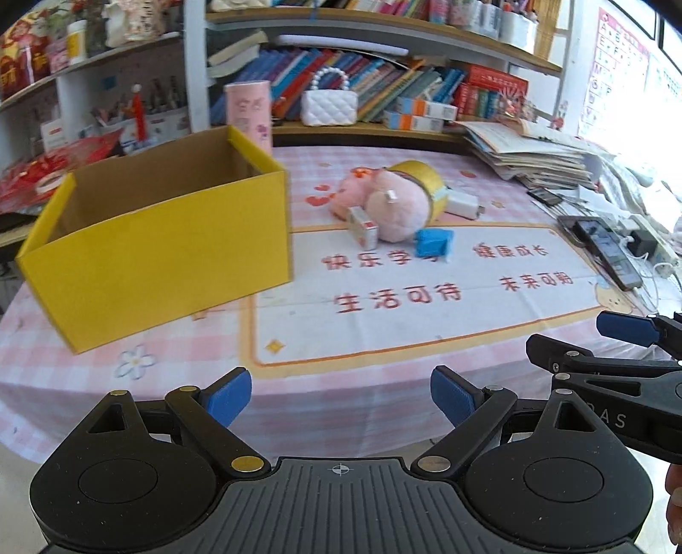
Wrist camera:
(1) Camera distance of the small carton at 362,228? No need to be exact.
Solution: 36 cm
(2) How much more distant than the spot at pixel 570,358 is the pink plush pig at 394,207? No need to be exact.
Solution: 21 cm
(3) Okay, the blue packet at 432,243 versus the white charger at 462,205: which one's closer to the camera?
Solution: The blue packet
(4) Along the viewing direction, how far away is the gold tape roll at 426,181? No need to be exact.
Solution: 35 cm
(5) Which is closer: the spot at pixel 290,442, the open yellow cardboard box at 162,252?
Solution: The open yellow cardboard box at 162,252
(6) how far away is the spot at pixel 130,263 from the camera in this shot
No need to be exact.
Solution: 21 cm
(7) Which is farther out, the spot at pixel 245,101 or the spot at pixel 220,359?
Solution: The spot at pixel 245,101
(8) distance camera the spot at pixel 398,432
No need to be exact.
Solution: 28 cm
